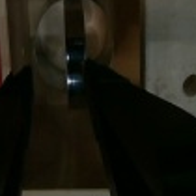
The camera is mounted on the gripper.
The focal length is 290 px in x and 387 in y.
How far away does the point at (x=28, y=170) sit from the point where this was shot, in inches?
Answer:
Looks like 7.1 in.
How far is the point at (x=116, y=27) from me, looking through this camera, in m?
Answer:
I'd estimate 0.235 m.
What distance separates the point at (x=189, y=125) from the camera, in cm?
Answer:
It's roughly 8.9 cm from the lens.
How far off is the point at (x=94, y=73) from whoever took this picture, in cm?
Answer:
I'd estimate 12.8 cm.
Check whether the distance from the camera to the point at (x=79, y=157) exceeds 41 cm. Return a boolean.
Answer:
false
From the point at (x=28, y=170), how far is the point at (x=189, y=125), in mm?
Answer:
It comes to 117 mm.
